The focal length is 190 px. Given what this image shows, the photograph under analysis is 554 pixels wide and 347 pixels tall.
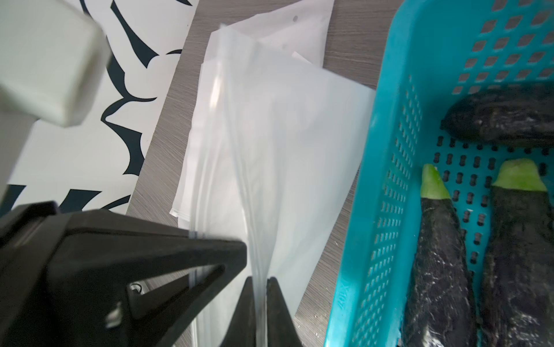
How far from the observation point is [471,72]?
0.151 metres

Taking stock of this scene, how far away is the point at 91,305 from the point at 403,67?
0.592 ft

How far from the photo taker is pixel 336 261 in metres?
0.218

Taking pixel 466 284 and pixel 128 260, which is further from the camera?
pixel 466 284

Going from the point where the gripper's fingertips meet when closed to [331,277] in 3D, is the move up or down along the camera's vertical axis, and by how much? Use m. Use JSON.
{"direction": "down", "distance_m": 0.057}

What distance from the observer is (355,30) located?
0.244 meters

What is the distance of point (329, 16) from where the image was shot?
10.37 inches

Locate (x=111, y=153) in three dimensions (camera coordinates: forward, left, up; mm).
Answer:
(474, 380, 48)

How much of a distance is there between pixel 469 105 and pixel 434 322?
0.155 metres

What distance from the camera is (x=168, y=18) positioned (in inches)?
18.02

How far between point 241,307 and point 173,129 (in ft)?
1.411

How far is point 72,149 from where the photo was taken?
0.416 metres

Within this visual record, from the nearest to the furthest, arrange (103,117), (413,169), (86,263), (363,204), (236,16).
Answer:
(86,263), (363,204), (413,169), (236,16), (103,117)

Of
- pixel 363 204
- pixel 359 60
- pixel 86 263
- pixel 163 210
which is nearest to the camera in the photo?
pixel 86 263

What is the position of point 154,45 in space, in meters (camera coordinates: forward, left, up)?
(0.457, 0.263, 0.285)

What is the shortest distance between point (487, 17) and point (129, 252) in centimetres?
22.8

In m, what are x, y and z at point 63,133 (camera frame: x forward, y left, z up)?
(0.398, 0.416, 0.080)

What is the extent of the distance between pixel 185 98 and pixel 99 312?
0.419m

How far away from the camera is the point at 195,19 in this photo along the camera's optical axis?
432 millimetres

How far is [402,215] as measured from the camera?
18.3 cm

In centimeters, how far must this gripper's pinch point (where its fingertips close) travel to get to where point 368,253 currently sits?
6.5

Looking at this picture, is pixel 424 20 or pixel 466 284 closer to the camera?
pixel 424 20

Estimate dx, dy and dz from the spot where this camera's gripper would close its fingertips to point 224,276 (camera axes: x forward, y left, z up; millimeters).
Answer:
(9, 23, 0)

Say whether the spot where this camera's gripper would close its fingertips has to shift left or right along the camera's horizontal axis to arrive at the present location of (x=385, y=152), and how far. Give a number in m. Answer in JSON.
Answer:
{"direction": "right", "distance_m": 0.071}

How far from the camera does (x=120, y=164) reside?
1.636 feet

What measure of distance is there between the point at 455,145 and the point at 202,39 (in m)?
0.456

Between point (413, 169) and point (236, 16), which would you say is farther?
point (236, 16)
